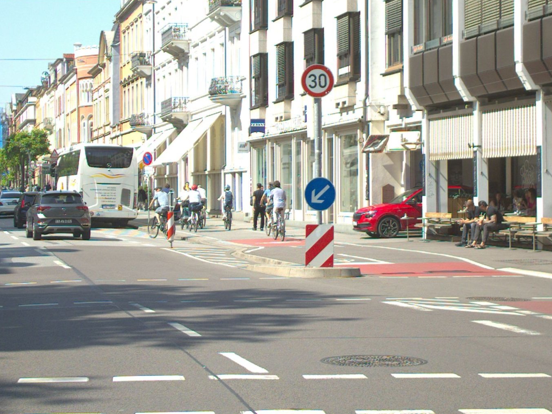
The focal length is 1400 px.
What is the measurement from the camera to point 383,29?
44.2m

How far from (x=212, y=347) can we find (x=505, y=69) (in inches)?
886

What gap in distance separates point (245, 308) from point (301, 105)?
3759 cm

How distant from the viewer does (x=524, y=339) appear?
548 inches

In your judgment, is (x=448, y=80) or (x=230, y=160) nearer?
(x=448, y=80)

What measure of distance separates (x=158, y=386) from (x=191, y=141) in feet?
209

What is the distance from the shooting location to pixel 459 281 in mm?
22918

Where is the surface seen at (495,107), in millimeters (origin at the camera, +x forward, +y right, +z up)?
(36320, 5672, 2566)

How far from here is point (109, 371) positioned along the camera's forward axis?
11.2 metres

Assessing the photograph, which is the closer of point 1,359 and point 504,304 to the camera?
point 1,359

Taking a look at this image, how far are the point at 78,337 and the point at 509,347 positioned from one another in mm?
4208

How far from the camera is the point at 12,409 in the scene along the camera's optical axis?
9184mm

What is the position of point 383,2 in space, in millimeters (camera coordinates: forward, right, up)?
(44187, 3407, 6417)

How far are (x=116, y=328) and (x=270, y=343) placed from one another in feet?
7.14

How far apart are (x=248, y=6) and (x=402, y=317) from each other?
48.4m

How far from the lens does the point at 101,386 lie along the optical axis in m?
10.4

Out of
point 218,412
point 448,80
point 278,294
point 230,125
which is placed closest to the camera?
point 218,412

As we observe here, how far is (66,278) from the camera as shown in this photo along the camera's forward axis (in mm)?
23599

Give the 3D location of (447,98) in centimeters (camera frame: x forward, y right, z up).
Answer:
(3899, 478, 299)

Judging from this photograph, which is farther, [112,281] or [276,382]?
[112,281]

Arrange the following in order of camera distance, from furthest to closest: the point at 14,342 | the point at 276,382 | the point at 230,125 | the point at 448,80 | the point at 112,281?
the point at 230,125 > the point at 448,80 > the point at 112,281 > the point at 14,342 > the point at 276,382

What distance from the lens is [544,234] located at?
106ft

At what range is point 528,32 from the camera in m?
32.4
